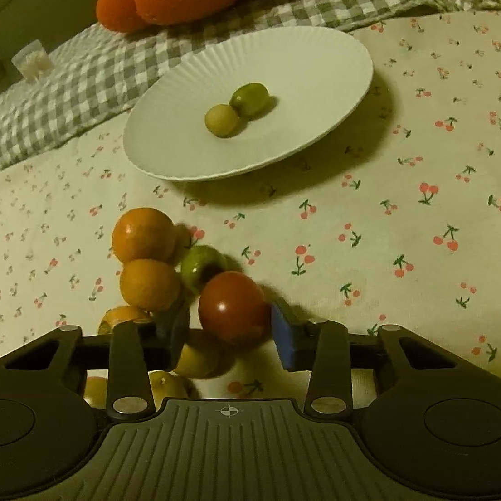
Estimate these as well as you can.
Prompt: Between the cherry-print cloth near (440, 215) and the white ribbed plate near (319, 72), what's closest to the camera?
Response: the cherry-print cloth

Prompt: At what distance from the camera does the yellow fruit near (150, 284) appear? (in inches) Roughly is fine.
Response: 7 in

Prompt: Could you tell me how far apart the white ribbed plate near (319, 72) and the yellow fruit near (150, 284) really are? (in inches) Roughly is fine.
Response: 8 in

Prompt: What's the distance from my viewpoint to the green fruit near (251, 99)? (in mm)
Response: 262 mm

